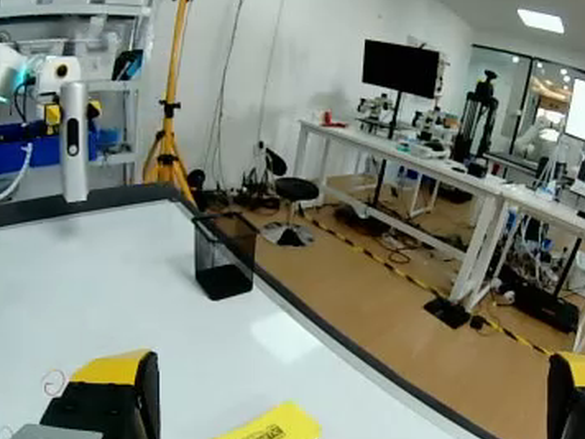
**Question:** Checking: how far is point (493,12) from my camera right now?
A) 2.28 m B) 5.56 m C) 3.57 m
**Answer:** C

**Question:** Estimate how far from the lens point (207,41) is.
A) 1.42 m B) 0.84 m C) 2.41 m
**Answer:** C

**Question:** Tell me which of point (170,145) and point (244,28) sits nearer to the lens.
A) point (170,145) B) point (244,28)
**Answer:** A

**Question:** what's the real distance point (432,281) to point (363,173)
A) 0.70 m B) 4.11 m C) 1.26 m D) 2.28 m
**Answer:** D

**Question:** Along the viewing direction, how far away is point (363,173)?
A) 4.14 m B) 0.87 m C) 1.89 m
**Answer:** A

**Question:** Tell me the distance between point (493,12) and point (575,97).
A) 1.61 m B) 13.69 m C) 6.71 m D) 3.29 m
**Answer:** D

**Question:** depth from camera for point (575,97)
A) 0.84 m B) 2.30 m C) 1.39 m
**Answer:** C

